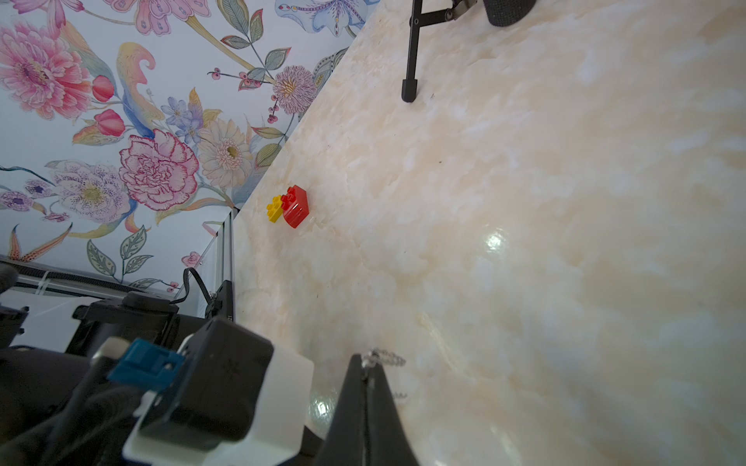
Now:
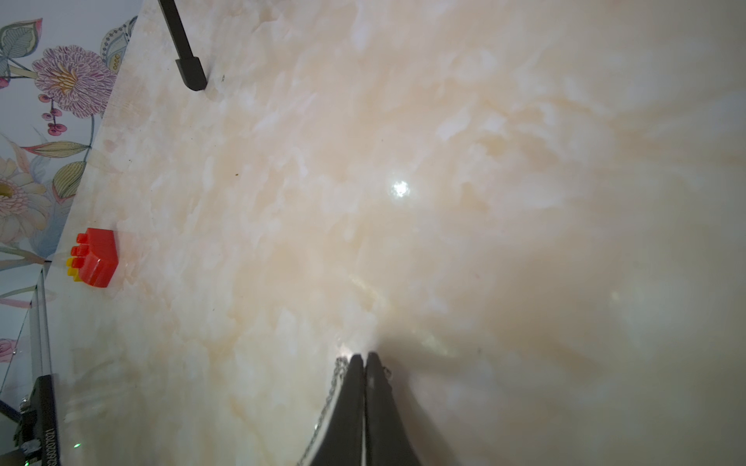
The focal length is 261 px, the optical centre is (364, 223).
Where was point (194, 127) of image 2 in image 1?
[399, 127]
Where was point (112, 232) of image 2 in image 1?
[306, 192]
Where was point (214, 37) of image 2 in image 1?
[427, 67]
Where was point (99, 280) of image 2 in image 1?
[293, 222]
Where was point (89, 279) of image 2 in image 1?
[289, 219]
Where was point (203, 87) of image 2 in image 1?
[412, 101]
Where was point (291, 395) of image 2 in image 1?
[482, 317]
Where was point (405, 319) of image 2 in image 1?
[615, 275]
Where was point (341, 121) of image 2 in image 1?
[559, 132]
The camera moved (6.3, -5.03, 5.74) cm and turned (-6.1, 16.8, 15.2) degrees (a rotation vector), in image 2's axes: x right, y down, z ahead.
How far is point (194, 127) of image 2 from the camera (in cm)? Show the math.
In image 1: (399, 127)
Lens distortion: small
Without the rotation = (399, 127) rotated by (6.1, -16.8, -15.2) degrees = (290, 96)
Disparity in x = 290 - 194 = 96 px
Pixels from centre = 290 - 364 = -74 px
Depth = (focal length · move right - pixels from centre · move ahead) / disparity = (261 · 6.3 - (-74) · 5.74) / 96 = (1644.3 - (-424.76)) / 96 = 2069.06 / 96 = 21.6 cm
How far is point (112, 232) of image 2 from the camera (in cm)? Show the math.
In image 1: (306, 192)
Lens distortion: small
Without the rotation = (306, 192) rotated by (6.1, -16.8, -15.2) degrees = (205, 188)
Disparity in x = 205 - 112 = 93 px
Pixels from centre = 205 - 364 = -159 px
Depth = (focal length · move right - pixels from centre · move ahead) / disparity = (261 · 6.3 - (-159) · 5.74) / 93 = (1644.3 - (-912.66)) / 93 = 2556.96 / 93 = 27.5 cm
